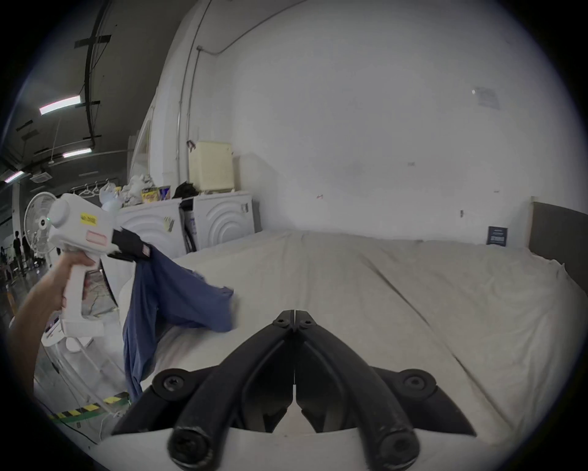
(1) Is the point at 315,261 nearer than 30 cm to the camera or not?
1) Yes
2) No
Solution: 2
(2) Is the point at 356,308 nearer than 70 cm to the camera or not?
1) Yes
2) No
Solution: 1
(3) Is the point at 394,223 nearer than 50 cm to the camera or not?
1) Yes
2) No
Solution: 2
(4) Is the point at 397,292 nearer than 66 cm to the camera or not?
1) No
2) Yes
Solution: 2
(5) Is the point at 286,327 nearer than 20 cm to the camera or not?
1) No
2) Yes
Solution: 2
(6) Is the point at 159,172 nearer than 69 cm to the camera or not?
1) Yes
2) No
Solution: 2
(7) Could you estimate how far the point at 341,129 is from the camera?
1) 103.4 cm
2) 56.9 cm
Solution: 1
